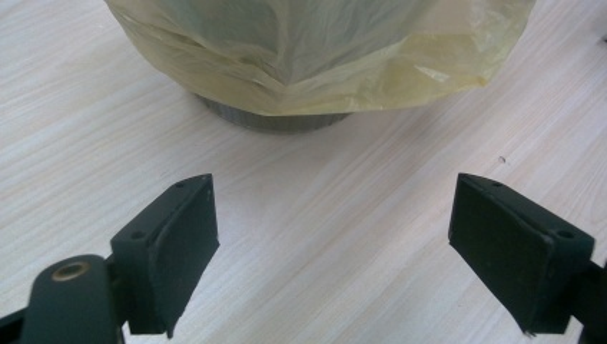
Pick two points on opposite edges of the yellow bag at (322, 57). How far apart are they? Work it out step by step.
True size: about 18.4 cm
Endpoints: (146, 57), (504, 57)
Apparent size = 504 - 146 = 358 px
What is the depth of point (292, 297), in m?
0.20
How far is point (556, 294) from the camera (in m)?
0.07
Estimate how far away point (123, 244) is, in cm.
6.2
